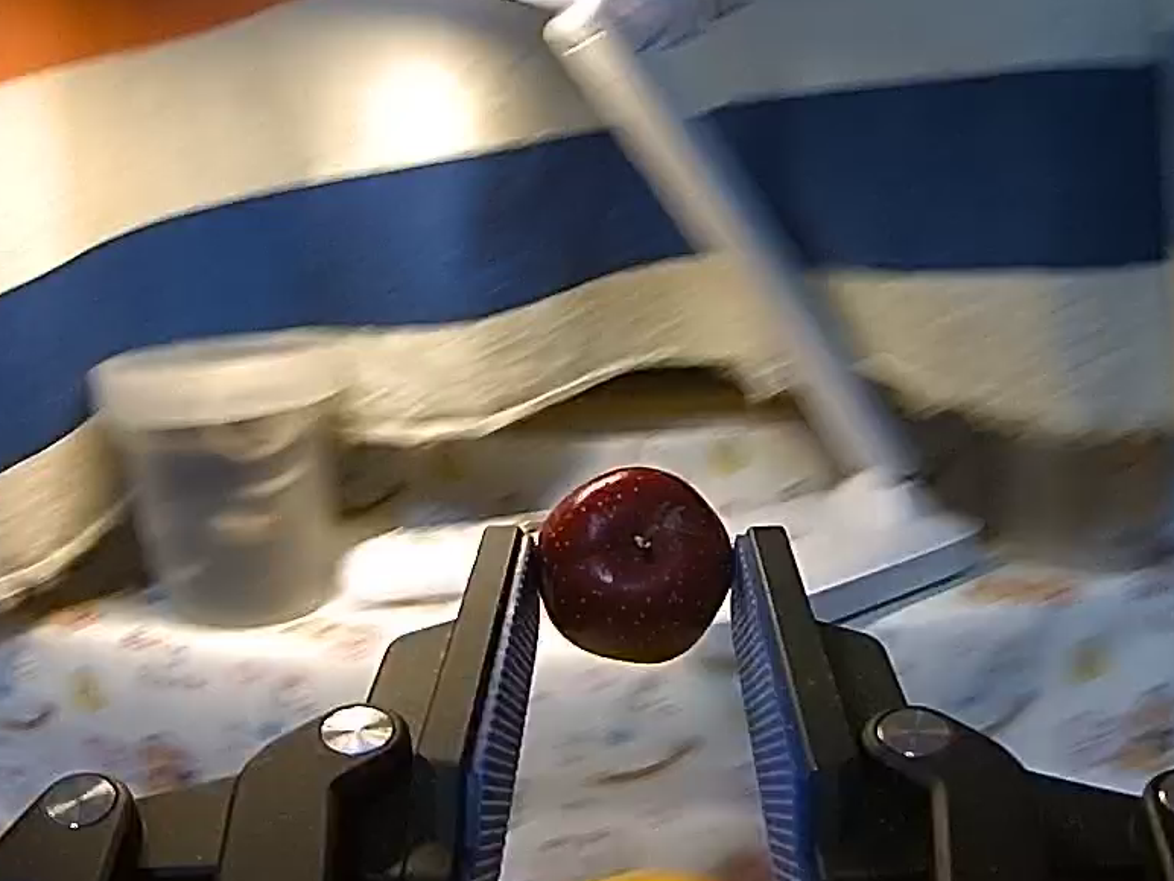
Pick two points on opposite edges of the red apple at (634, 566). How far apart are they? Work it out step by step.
Real size ≈ 2.6 cm
Endpoints: (634, 467), (634, 664)
Apparent size = 664 - 467 = 197 px
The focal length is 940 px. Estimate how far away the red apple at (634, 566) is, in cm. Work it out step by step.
Distance from the camera = focal length · real size / apparent size = 940 · 2.6 / 197 = 12.4 cm
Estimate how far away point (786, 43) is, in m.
0.312
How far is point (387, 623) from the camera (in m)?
0.338
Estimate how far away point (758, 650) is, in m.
0.098
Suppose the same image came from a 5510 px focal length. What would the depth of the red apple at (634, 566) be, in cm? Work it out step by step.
Distance from the camera = focal length · real size / apparent size = 5510 · 2.6 / 197 = 72.7 cm
